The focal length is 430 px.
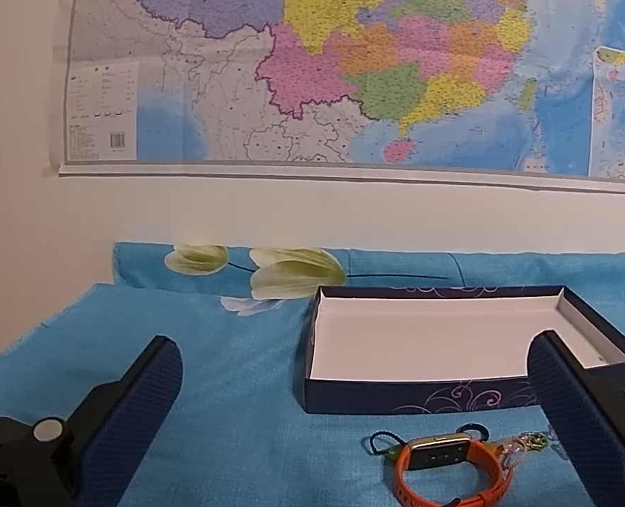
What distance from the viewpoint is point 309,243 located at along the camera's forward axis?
57.2 centimetres

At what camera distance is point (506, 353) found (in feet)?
1.25

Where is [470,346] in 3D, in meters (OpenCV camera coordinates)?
(0.153, 0.094, 0.398)

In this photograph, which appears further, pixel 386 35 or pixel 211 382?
pixel 386 35

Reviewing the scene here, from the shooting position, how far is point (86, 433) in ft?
0.23

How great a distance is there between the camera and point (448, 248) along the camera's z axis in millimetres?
556

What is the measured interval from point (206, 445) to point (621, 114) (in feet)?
2.11

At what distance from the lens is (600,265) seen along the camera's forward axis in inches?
20.49

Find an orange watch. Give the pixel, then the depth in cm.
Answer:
[443, 475], 24.4 cm

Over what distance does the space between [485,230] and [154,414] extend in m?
0.53

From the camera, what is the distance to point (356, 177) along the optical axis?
54.3cm

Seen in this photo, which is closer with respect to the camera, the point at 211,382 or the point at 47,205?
the point at 211,382

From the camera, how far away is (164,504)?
0.712ft

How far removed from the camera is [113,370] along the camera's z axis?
1.149 feet

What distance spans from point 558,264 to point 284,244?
37.9 centimetres

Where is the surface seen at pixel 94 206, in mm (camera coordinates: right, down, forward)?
(-330, -63, 591)

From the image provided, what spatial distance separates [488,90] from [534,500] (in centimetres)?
47.0

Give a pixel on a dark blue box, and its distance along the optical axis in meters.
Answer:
(462, 384), 0.296 meters

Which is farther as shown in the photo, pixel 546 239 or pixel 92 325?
pixel 546 239
